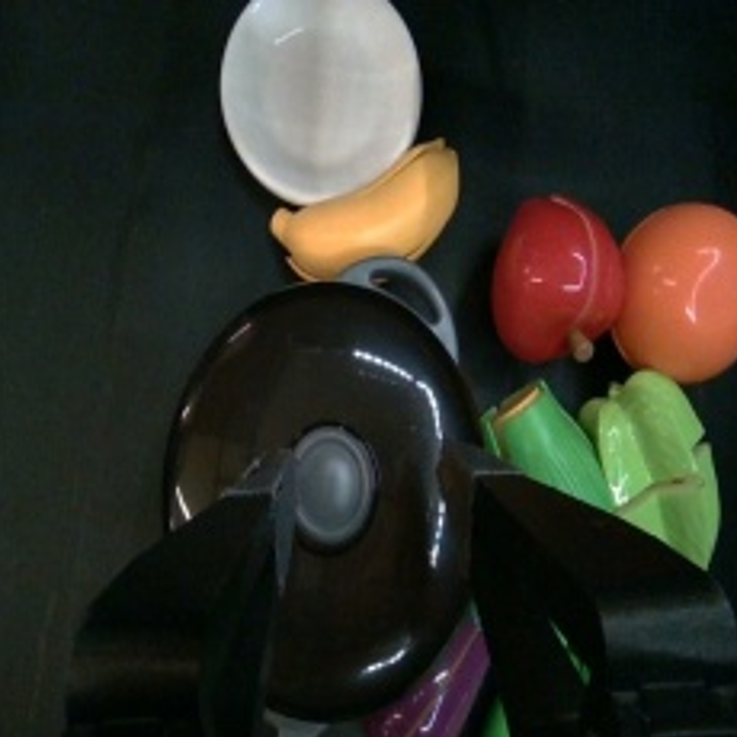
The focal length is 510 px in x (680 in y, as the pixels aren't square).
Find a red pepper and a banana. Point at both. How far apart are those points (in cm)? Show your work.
Red pepper: at (555, 273), depth ≈ 20.4 cm
Banana: at (373, 213), depth ≈ 22.2 cm
Gap across the image ≈ 7.7 cm
Depth gap = 22.2 − 20.4 = 1.8 cm
Straight-line distance = √(gap across the image² + depth gap²) = √(7.7² + 1.8²) = 7.9 cm
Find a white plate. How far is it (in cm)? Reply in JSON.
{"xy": [322, 81], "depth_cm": 25.3}
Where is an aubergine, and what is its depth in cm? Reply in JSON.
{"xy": [430, 712], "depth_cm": 18.6}
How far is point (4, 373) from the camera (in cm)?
23.1
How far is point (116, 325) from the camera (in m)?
0.24
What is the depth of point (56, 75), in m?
0.25
